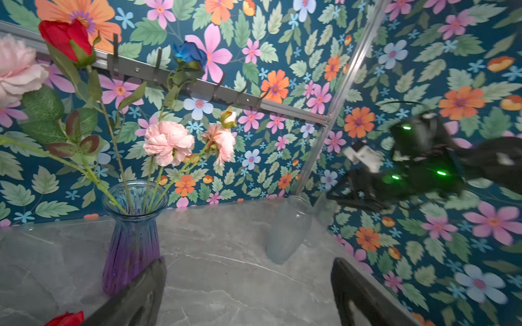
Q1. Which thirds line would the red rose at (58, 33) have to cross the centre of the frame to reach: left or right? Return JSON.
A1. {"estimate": "right"}

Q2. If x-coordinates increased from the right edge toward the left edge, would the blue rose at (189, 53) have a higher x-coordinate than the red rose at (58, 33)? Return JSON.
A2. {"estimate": "no"}

